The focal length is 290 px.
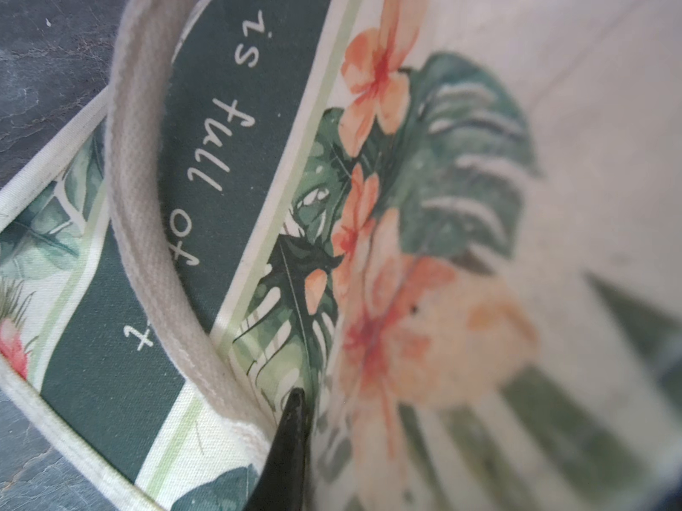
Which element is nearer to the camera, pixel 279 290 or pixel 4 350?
pixel 279 290

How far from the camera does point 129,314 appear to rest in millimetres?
129

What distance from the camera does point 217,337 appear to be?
0.399 ft

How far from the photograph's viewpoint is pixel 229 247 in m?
0.117

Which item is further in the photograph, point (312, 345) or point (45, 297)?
point (45, 297)

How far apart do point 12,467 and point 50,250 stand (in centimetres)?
22.3

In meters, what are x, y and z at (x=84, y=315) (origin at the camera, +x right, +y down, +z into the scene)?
(-0.127, 0.028, 0.132)

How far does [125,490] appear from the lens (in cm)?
12.7

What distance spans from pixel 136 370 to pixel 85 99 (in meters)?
0.201

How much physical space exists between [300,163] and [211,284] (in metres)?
0.062

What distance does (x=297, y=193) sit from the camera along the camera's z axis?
0.360 feet

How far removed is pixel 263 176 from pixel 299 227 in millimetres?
23

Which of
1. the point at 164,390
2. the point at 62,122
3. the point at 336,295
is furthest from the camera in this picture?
the point at 62,122

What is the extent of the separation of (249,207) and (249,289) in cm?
3.2

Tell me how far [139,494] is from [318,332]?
0.112 metres

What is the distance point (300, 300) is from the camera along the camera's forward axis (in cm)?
11.3

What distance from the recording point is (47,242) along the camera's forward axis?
0.461 ft

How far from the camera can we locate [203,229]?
11.7 centimetres

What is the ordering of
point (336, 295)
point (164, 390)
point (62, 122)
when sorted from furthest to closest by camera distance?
1. point (62, 122)
2. point (164, 390)
3. point (336, 295)

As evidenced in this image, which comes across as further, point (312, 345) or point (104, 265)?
point (104, 265)

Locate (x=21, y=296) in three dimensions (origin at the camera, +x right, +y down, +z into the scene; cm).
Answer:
(-17.4, 2.1, 14.1)

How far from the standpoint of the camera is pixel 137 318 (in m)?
0.129

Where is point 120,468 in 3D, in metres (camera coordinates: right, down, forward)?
(-0.103, 0.093, 0.127)
